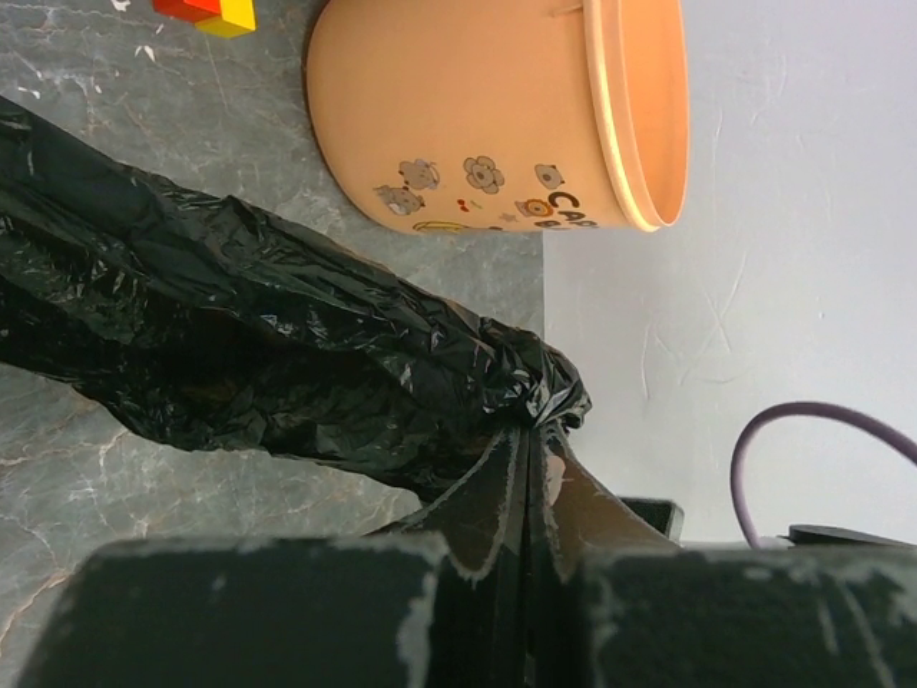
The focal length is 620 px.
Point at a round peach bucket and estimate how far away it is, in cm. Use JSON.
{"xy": [499, 106], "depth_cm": 39.1}
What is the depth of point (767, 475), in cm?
81.2
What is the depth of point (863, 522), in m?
0.775
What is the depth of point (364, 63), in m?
0.423
